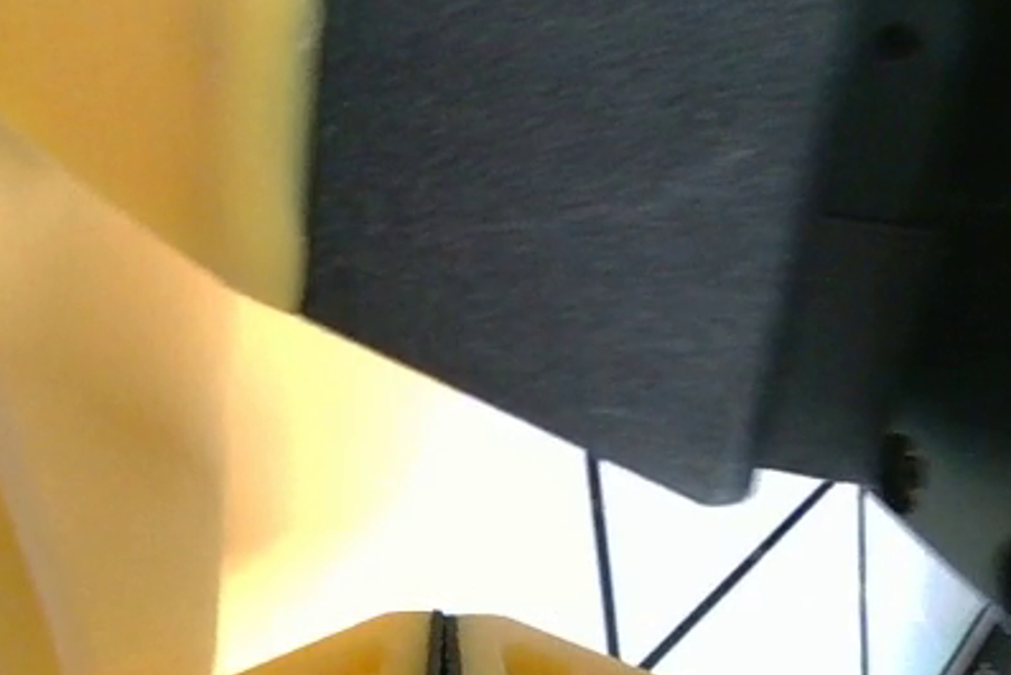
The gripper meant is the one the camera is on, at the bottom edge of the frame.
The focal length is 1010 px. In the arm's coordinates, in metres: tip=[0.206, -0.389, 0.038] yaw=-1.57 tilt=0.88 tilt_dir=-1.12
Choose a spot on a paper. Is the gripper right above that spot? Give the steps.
Paper: at (80, 439)
Going straight down, the gripper lands at: (257, 574)
Offset right in the image ≈ -0.021 m
Offset up in the image ≈ 0.020 m
Image right, in the arm's axes = (cos(yaw), sin(yaw)) = (cos(-1.57), sin(-1.57)) = (0.001, -1.000)
Image up, in the arm's axes = (-sin(yaw), cos(yaw)) = (1.000, 0.001)
Move = offset right × image right + offset up × image up = -0.021 × (0.001, -1.000) + 0.020 × (1.000, 0.001) = (0.020, 0.021) m
Goal = tip + move = (0.206, -0.389) + (0.020, 0.021) = (0.226, -0.368) m
Length of the move = √(0.020² + 0.021²) = 0.029 m
Lined up (within 0.02 m)? 0.029 ≥ 0.02, so no
